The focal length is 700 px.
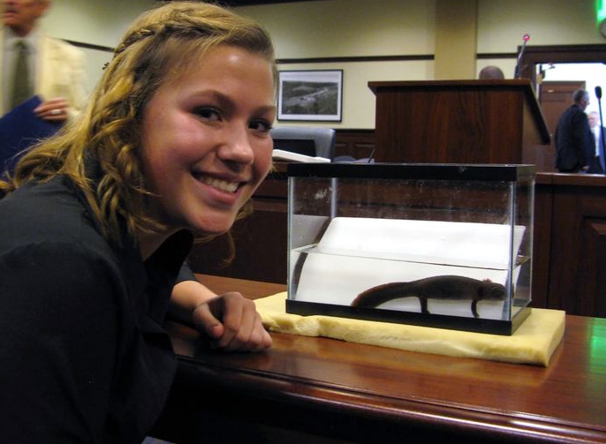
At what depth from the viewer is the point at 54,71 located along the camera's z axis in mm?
2627

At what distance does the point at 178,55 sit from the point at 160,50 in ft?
0.10

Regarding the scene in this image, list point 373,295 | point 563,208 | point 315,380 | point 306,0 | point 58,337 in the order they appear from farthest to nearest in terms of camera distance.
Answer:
point 306,0 > point 563,208 > point 373,295 > point 315,380 > point 58,337

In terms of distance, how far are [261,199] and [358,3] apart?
721cm

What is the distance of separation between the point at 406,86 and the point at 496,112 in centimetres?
35

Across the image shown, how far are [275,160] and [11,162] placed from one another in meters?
0.91

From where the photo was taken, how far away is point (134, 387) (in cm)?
85

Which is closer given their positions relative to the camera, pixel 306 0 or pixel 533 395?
pixel 533 395

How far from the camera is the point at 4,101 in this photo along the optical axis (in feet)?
8.56

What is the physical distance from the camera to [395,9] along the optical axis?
9138 mm

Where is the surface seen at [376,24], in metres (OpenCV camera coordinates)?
(0.99, -2.64, 9.29)

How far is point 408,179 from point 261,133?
0.26 meters

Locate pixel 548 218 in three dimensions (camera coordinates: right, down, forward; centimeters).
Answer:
(85, -1, 243)

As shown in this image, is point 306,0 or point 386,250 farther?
point 306,0

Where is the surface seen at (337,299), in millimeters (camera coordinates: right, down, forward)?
(56, 128, 1160)

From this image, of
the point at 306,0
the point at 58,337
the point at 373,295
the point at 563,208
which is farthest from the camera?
the point at 306,0

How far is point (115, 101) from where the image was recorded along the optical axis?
932 millimetres

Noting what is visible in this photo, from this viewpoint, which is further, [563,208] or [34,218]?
[563,208]

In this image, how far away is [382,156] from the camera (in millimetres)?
2689

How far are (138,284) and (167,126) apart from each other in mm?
211

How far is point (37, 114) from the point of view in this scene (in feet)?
7.62

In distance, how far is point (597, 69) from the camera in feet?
37.3

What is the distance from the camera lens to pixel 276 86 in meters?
1.10
